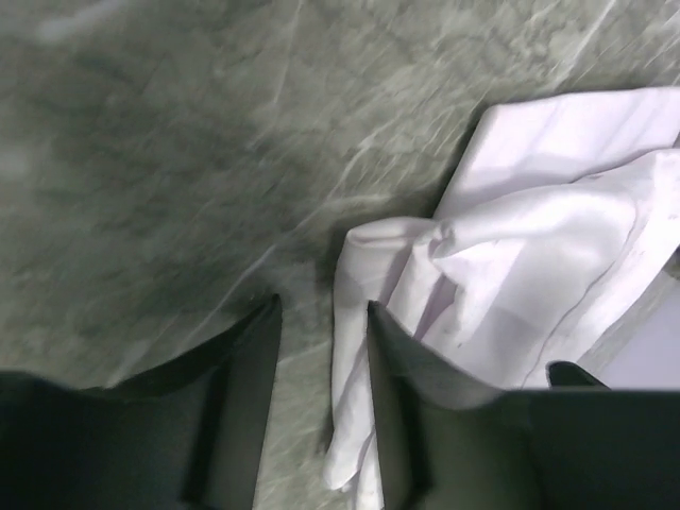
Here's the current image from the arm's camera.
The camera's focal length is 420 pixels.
> closer one? the surface at column 479, row 310 / the surface at column 129, row 326
The surface at column 129, row 326
> Where along the depth axis is the surface at column 363, row 86, counting from the camera?
About 4.8 in
> How far is the surface at column 363, row 86 to the surface at column 352, row 460?
About 7.3 in
> Where along the depth axis is the surface at column 519, row 79, counting from the camera?
About 6.2 in
> From the camera's point of view, is the surface at column 274, row 72 more than 7 in away? Yes or no?
No
> Looking at this photo, what's the depth of the surface at column 352, row 460?
About 8.6 in
> Give me the depth of the surface at column 286, row 419.
About 7.9 in
